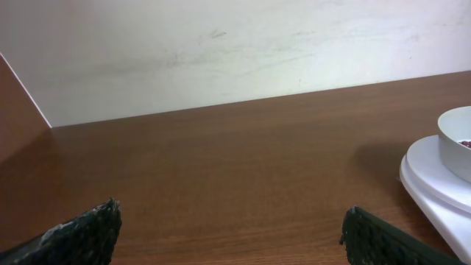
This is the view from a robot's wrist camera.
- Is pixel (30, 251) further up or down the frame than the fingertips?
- In the frame, pixel (30, 251) appears further down.
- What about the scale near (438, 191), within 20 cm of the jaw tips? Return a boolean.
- False
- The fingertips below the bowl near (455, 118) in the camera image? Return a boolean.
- True.
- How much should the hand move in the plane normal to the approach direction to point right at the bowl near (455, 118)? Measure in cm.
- The in-plane displacement from the gripper axis to the bowl near (455, 118) amounts to 26.8 cm to the right and 3.9 cm down.
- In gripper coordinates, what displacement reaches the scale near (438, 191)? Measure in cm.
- Move the gripper 21.2 cm to the right, 9.1 cm down and 12.5 cm forward.
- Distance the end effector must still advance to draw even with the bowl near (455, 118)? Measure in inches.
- The bowl near (455, 118) is 7.7 in ahead.
